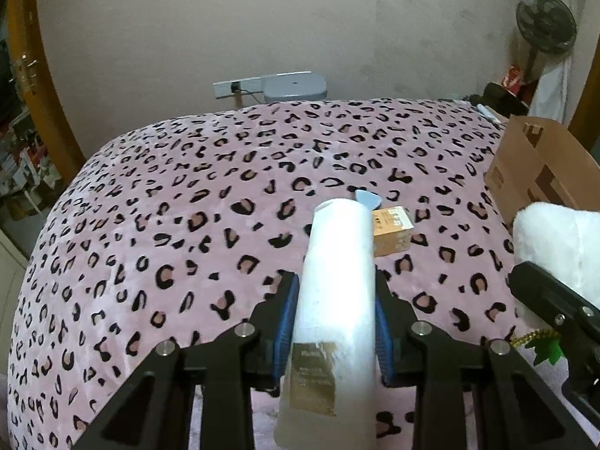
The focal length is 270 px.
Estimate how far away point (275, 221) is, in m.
0.396
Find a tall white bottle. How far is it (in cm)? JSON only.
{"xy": [326, 419], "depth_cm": 6.0}
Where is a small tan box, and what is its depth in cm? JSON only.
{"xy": [394, 227], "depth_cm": 34.5}
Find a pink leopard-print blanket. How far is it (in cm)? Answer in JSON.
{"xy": [184, 219], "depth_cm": 39.0}
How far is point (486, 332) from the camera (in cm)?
28.7
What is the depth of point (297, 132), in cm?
58.9
